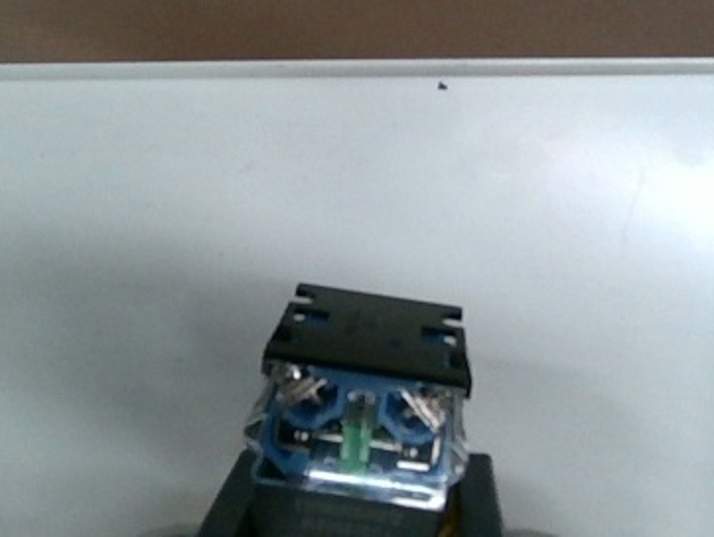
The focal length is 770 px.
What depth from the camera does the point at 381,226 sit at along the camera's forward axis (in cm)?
19.7

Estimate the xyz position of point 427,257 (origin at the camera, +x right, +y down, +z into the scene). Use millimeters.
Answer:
(18, -3, 196)

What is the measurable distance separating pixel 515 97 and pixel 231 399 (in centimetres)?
10.9

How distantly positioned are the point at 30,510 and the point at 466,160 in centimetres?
15.4

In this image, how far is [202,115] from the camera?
0.658ft

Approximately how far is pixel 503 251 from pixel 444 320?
0.053 meters

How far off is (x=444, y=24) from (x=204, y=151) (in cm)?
22.8

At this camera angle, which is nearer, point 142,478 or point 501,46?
point 142,478

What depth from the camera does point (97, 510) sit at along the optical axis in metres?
0.219

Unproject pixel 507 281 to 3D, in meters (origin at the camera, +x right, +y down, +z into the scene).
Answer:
(0.039, 0.003, 0.192)

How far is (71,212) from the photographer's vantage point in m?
0.211

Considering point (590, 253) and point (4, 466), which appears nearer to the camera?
point (590, 253)

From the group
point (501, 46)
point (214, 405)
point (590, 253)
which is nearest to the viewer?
point (590, 253)

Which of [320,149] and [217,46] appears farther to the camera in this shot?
[217,46]

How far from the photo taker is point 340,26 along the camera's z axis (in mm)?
398

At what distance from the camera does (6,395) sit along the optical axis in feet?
0.727

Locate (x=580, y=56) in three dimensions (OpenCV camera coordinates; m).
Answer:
(0.116, -0.110, 0.380)

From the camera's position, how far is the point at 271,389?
0.131 meters

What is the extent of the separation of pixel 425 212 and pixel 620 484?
0.279ft

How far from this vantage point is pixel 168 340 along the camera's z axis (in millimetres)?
211

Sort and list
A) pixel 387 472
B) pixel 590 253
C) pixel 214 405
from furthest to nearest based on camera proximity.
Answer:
1. pixel 214 405
2. pixel 590 253
3. pixel 387 472

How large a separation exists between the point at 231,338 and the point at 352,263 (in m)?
0.038

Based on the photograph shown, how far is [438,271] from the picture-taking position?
7.70 inches
